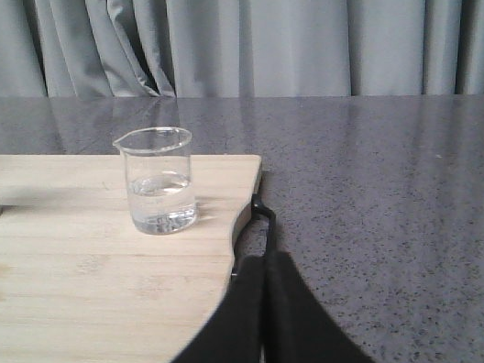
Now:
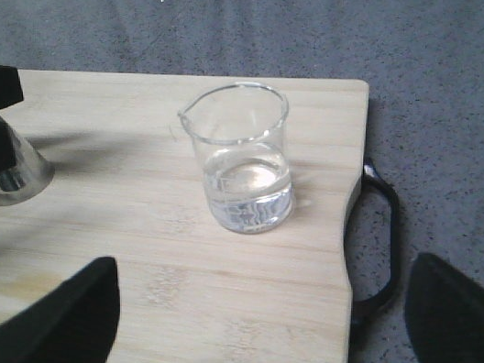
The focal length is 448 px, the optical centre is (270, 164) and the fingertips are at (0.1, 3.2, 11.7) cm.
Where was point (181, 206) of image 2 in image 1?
[109, 223]
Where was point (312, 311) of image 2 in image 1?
[204, 268]
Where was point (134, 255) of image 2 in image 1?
[69, 250]
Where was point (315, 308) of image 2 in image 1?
[207, 266]
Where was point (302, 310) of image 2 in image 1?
[196, 268]
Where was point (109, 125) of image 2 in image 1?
[51, 183]
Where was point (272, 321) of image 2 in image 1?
[174, 275]
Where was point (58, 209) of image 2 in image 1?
[6, 230]
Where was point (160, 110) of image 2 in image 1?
[96, 174]
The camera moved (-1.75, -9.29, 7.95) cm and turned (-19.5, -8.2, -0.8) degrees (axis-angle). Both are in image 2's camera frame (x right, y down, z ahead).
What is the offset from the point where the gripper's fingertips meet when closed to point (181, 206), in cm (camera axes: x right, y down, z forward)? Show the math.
Match in image 1: (109, 223)
Lens distortion: small
With the camera's turn undone = (109, 223) rotated by (19.5, 8.2, 0.8) degrees = (177, 67)
Shift in y = 67 - 206 = -139 px
Pixels from centre = 67 - 164 = -97 px
Depth = (focal length * move down - pixels from centre * move ahead) / shift = (448 * (-9.29) - (-97) * 7.95) / (-139) = (-4161.92 - (-771.15)) / (-139) = -3390.77 / (-139) = 24.4 cm
Right of the camera = (x - centre x) * depth / focal length = (181 - 270) * 24.4 / 448 = -4.8 cm
Down from the camera = (y - centre y) * depth / focal length = (206 - 164) * 24.4 / 448 = 2.3 cm
Offset = (right, down, depth) - fingertips = (-4.8, 2.3, 24.4) - (0.1, 3.2, 11.7) = (-4.9, -0.9, 12.7) cm
Between the fingers? no
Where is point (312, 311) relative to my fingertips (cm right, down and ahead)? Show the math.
Match in image 1: (204, 268)
Lens distortion: small
With the camera's turn undone = (204, 268) rotated by (19.5, 8.2, 0.8) degrees = (269, 113)
Shift in y = 113 - 311 = -198 px
Pixels from centre = 113 - 164 = -51 px
Depth = (focal length * move down - pixels from centre * move ahead) / shift = (448 * (-9.29) - (-51) * 7.95) / (-198) = (-4161.92 - (-405.45)) / (-198) = -3756.47 / (-198) = 19.0 cm
Right of the camera = (x - centre x) * depth / focal length = (312 - 270) * 19.0 / 448 = 1.8 cm
Down from the camera = (y - centre y) * depth / focal length = (311 - 164) * 19.0 / 448 = 6.2 cm
Offset = (right, down, depth) - fingertips = (1.8, 6.2, 19.0) - (0.1, 3.2, 11.7) = (1.7, 3.0, 7.3) cm
Between the fingers? no
